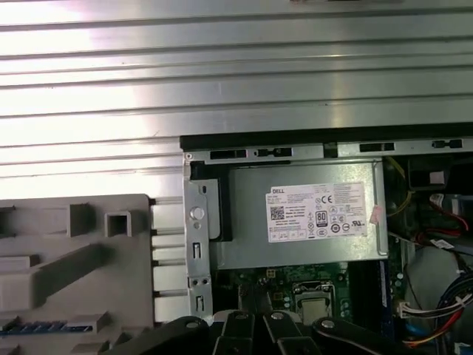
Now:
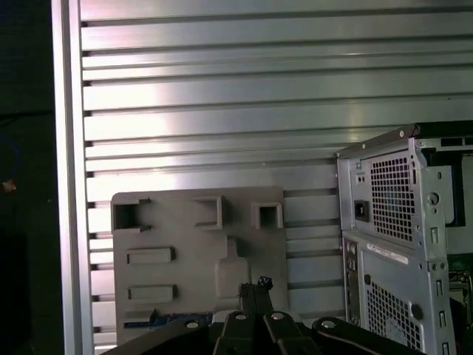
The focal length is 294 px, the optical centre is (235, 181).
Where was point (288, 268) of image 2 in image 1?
[153, 276]
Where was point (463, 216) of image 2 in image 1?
[229, 231]
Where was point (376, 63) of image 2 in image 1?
[248, 70]
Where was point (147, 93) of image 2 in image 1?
[19, 102]
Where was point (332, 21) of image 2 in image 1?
[205, 29]
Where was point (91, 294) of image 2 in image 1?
out of view
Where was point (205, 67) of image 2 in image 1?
[76, 76]
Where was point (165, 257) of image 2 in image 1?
[27, 264]
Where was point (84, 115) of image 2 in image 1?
out of view
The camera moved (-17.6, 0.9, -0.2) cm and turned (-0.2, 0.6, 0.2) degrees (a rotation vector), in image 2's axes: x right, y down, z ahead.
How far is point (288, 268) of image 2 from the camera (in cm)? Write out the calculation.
Same point in image 1: (153, 276)
Lens distortion: small
With the camera's turn undone = (153, 276) rotated by (0.2, -0.6, -0.2) degrees = (150, 275)
Shift in x = 150 - 288 = -138 px
Pixels from centre = 150 - 235 = -85 px
Depth = (focal length * move right - pixels from centre * move ahead) / shift = (294 * (-17.6) - (-85) * (-0.2)) / (-138) = (-5174.4 - 17) / (-138) = -5191.4 / (-138) = 37.6 cm
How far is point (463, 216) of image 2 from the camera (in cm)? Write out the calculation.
Same point in image 1: (229, 231)
Lens distortion: small
With the camera's turn undone = (229, 231) rotated by (0.2, -0.6, -0.2) degrees = (226, 230)
Shift in x = 226 - 463 = -237 px
Pixels from centre = 226 - 235 = -9 px
Depth = (focal length * move right - pixels from centre * move ahead) / shift = (294 * (-17.6) - (-9) * (-0.2)) / (-237) = (-5174.4 - 1.8) / (-237) = -5176.2 / (-237) = 21.8 cm
